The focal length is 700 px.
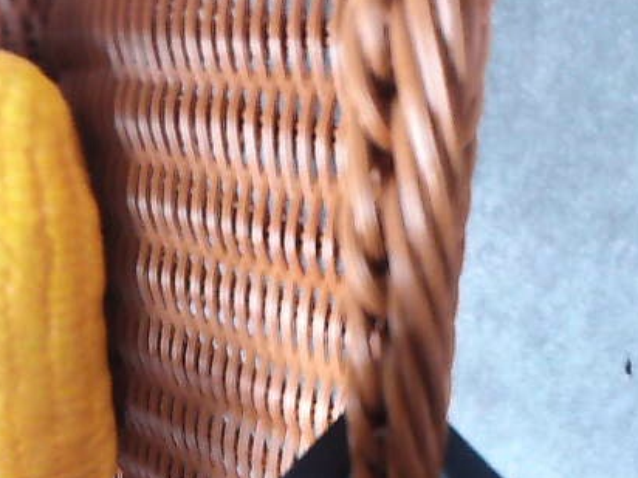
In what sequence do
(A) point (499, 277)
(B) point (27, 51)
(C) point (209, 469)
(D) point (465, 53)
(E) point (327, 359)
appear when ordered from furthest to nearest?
(A) point (499, 277) > (B) point (27, 51) > (C) point (209, 469) > (E) point (327, 359) > (D) point (465, 53)

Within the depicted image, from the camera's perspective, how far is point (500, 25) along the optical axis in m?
0.26

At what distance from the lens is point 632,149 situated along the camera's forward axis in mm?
234

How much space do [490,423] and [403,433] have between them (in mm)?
195

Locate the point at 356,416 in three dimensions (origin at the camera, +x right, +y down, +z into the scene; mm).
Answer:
(5, 24, 92)

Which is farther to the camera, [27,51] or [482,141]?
[482,141]

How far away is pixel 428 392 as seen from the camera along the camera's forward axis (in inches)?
3.55

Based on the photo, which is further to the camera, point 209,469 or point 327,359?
point 209,469

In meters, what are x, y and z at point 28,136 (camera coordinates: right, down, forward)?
(-0.073, -0.026, 0.191)

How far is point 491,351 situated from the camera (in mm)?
267

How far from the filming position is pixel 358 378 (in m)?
0.09

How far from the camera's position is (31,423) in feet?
0.61

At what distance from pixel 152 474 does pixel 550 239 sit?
0.16 meters

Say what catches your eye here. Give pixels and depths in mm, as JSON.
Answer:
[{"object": "basket", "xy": [231, 211], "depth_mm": 173}]

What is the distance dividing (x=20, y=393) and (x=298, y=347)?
7.6 centimetres

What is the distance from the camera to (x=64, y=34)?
21.5cm

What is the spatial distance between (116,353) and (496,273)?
14.0cm

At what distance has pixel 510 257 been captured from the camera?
26.1cm
